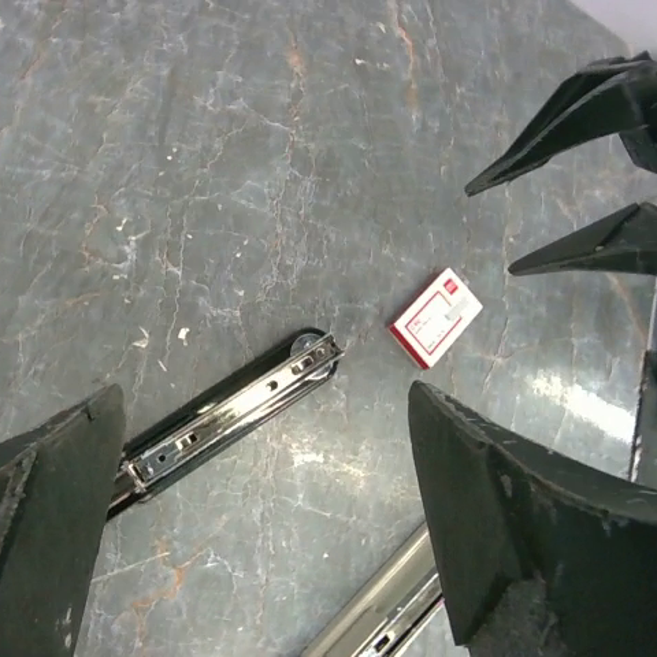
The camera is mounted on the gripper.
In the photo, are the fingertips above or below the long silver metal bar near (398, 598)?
above

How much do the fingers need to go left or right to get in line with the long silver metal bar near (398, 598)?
right 7.5 cm

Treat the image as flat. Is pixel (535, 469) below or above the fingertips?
below

